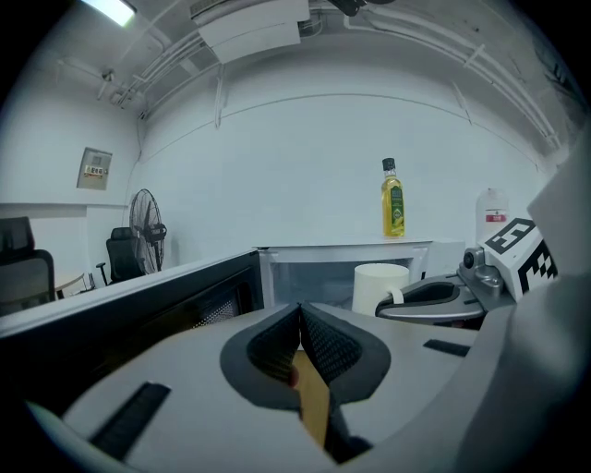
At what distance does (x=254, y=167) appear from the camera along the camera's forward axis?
981 millimetres

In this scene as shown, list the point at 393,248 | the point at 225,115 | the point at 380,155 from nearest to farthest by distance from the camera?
the point at 393,248 → the point at 380,155 → the point at 225,115

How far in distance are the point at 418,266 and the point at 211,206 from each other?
132.5cm

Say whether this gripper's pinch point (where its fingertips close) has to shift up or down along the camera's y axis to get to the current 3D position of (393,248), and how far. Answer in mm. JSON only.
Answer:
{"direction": "up", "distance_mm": 29}

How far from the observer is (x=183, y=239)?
115.3 centimetres

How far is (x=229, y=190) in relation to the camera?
102.9 centimetres

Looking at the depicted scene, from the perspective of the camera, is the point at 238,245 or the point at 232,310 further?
the point at 238,245

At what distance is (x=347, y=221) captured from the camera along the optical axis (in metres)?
0.90

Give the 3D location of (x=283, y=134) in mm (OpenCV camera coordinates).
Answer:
(-104, -774, 929)

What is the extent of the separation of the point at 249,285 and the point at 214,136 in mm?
1465

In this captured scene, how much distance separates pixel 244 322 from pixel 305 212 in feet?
2.95

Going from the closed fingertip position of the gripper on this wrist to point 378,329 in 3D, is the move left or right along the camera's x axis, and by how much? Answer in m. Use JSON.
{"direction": "right", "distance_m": 0.033}

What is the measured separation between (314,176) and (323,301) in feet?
2.61

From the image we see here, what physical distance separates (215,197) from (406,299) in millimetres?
1291

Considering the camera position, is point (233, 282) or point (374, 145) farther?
point (374, 145)

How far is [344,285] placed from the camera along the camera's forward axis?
487 mm

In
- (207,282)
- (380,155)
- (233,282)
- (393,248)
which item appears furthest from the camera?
(380,155)

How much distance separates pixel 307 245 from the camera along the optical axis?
9.20 inches

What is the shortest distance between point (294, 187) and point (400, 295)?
0.92 meters

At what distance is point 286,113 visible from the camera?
913mm

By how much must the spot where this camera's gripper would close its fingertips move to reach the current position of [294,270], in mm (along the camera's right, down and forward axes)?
(-17, 76, 395)

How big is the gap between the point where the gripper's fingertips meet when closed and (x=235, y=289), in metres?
0.11

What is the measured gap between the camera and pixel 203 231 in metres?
1.10

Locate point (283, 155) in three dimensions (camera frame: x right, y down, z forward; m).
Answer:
(-0.093, -0.585, 0.938)

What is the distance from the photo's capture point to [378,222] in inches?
33.88

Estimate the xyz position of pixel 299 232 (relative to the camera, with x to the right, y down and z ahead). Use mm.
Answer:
(21, -21, 955)

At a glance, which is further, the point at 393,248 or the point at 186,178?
the point at 186,178
